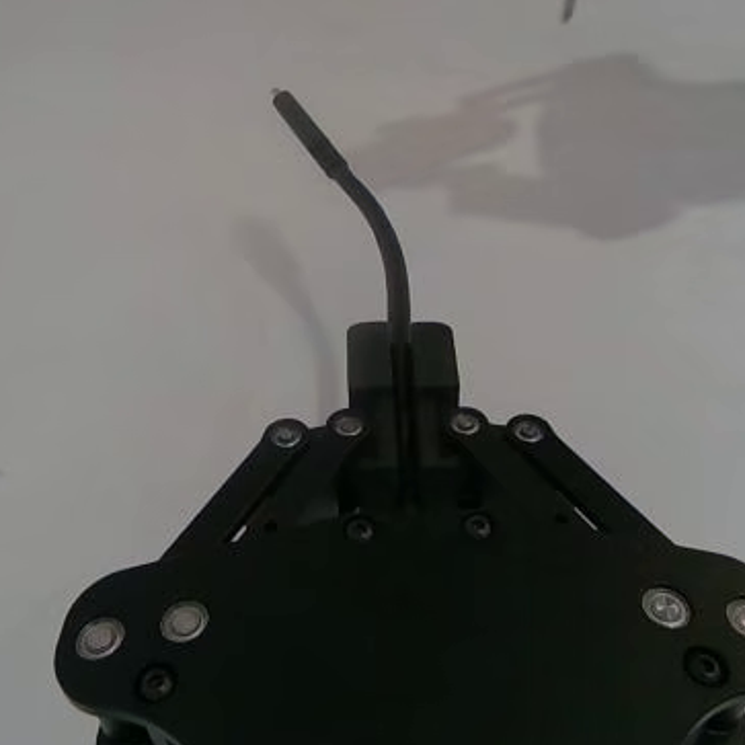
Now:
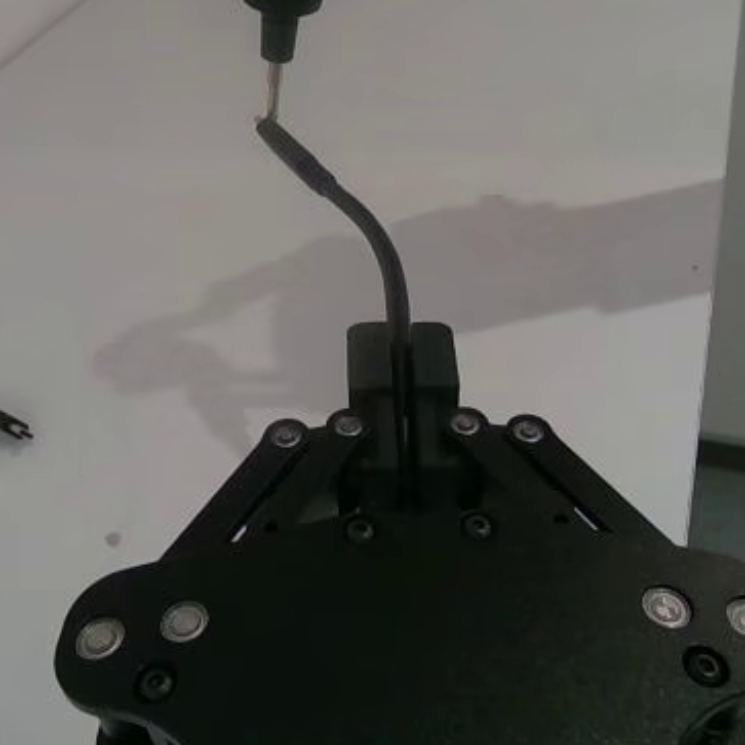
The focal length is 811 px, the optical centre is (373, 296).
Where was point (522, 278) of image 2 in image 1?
[696, 232]
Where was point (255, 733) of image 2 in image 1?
on the gripper
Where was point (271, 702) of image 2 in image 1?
on the gripper
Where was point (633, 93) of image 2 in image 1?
out of view
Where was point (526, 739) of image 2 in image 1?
on the gripper
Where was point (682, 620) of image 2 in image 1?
on the gripper
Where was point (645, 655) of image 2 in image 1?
on the gripper
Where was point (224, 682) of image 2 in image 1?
on the gripper
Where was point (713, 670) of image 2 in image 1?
on the gripper
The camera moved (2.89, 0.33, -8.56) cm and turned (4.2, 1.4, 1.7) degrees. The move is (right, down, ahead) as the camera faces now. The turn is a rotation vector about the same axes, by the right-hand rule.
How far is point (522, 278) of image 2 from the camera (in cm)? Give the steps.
Same point in image 1: (696, 232)
Lens distortion: small
Corrected for the turn = (696, 232) rotated by (-4.2, -1.4, -1.7) degrees = (671, 283)
Shift in x = 671 - 522 = 149 px
Pixels from centre = 671 - 373 = 298 px
Depth = (focal length × move right - pixels from centre × move ahead) / shift = (811 × 2.89 - 298 × (-8.56)) / 149 = (2343.79 - (-2550.88)) / 149 = 4894.67 / 149 = 32.9 cm
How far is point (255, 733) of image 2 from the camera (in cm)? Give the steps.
Same point in image 1: it moves with the camera, so can't triangulate
Estimated depth ≈ 8.9 cm
